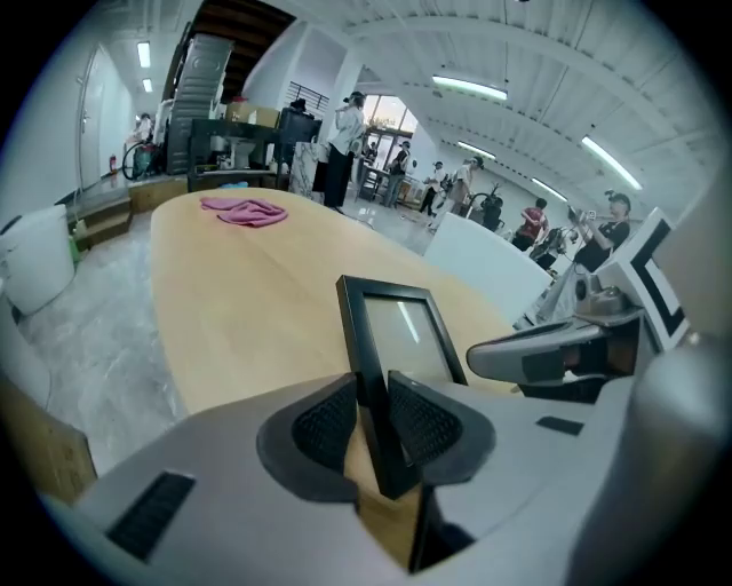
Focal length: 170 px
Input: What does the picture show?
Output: A gripper holds a black rectangular frame over a light wooden table with a pink cloth on it, in a large white room with several people in the background.
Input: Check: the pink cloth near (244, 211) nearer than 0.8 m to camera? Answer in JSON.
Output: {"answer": true}
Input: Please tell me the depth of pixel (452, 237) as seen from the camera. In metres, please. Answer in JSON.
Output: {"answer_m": 0.9}
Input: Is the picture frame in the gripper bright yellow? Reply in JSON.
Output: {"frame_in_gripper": true, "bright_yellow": false, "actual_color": "black"}
